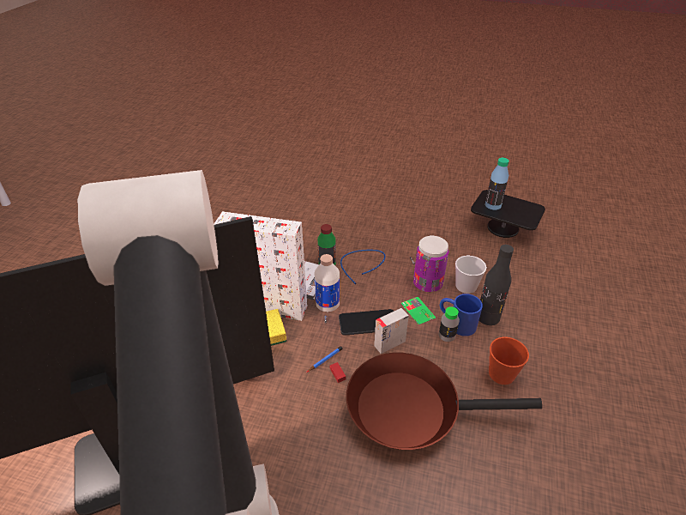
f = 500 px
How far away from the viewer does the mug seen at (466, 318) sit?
Roughly 122 centimeters from the viewpoint.
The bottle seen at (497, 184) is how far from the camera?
Approximately 148 centimeters.
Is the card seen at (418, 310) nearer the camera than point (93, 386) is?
No
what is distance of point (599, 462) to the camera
About 101 centimeters from the camera.
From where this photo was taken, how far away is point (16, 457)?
Maybe 102 centimeters.
